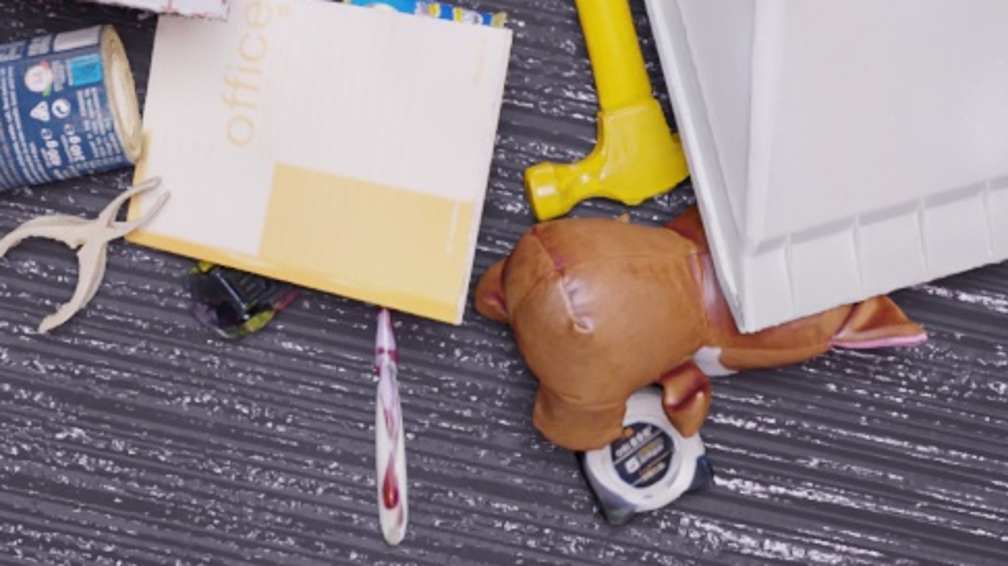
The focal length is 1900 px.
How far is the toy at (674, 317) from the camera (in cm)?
96.2
